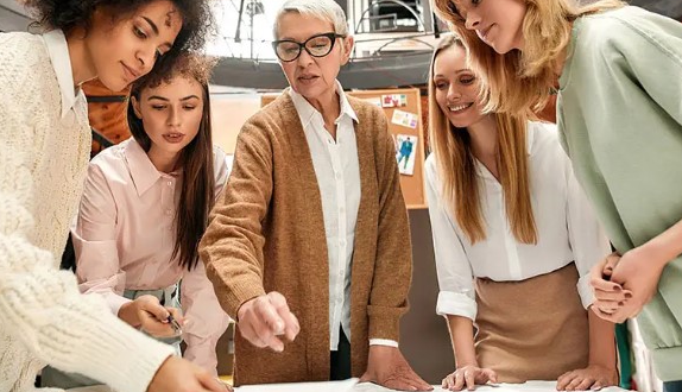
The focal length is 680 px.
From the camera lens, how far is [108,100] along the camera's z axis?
13.5 ft

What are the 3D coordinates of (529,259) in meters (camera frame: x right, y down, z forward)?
(0.51, 0.17, 1.84)

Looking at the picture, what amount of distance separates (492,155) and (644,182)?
0.74 meters

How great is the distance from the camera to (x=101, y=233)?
186 centimetres

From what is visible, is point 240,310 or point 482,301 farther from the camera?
point 482,301

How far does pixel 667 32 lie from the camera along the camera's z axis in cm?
123

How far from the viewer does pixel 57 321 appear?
2.86ft

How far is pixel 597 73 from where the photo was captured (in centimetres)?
126

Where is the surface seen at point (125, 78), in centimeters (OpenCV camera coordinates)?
(-43, -23, 134)

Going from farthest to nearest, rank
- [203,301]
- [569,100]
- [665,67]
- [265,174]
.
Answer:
[203,301] → [265,174] → [569,100] → [665,67]

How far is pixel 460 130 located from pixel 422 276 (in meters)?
1.30

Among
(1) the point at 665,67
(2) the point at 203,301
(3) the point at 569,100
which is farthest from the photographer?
(2) the point at 203,301

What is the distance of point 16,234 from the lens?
93 centimetres

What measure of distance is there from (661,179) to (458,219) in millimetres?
734

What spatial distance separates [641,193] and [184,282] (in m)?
1.30

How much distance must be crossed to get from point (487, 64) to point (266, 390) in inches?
36.6

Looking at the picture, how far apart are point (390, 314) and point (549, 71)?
2.28 feet

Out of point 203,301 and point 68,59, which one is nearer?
point 68,59

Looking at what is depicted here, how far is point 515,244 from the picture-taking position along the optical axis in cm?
184

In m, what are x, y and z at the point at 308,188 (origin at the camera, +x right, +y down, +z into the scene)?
(-0.08, -0.02, 1.74)

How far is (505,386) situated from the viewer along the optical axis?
5.25ft

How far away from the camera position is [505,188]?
6.15 ft

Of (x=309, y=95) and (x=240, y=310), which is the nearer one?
(x=240, y=310)
